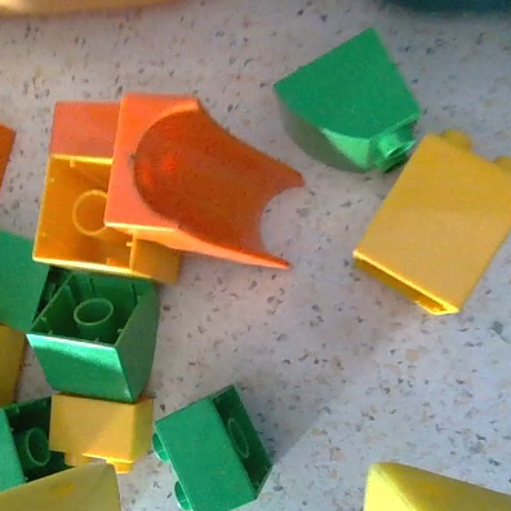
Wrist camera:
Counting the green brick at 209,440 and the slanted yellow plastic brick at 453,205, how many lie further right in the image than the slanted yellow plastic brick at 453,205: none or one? none
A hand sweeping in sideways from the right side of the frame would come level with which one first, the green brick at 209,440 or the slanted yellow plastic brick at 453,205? the slanted yellow plastic brick
